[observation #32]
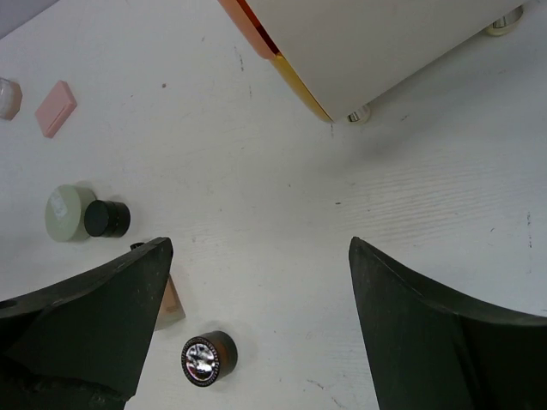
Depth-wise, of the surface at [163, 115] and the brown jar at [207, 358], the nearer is the brown jar at [207, 358].
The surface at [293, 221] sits 32.0 centimeters from the camera.
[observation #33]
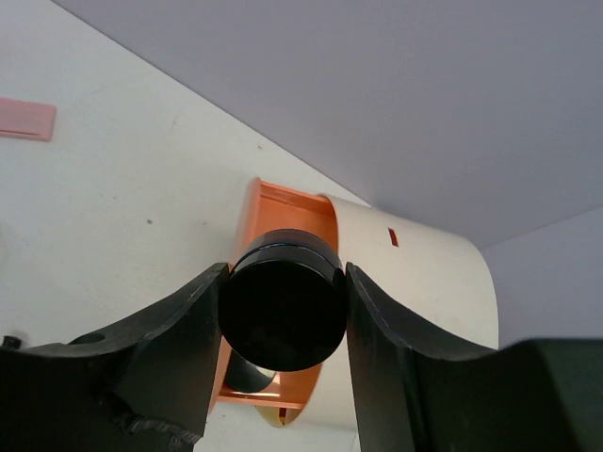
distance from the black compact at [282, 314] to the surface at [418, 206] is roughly 48.6 centimeters
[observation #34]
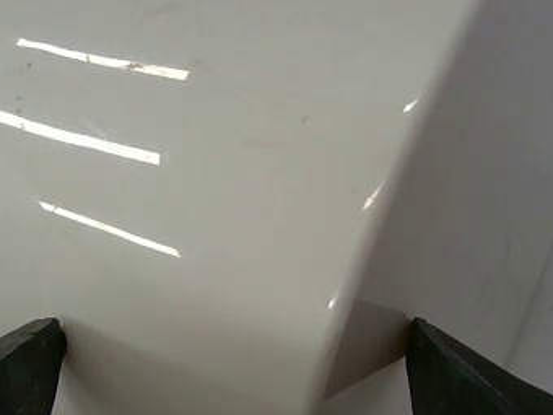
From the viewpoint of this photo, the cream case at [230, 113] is 12.0 centimeters away.
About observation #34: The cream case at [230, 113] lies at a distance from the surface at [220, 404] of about 5.4 centimeters.
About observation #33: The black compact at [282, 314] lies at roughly 13.5 centimeters from the camera.
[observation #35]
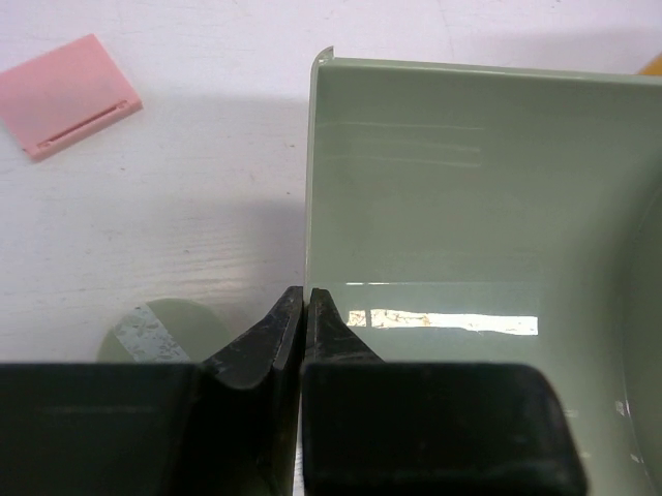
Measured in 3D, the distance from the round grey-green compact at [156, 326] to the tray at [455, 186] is 17.5 centimeters.
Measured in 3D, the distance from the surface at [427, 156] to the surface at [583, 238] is 10.1 centimeters.
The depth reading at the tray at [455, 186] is 20.2 centimeters.
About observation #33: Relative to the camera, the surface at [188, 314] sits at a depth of 9.4 centimeters.
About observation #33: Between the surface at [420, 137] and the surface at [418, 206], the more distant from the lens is the surface at [418, 206].
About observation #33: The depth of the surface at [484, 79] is 36.4 centimeters.
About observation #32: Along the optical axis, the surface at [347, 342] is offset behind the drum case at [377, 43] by 13.2 centimeters.
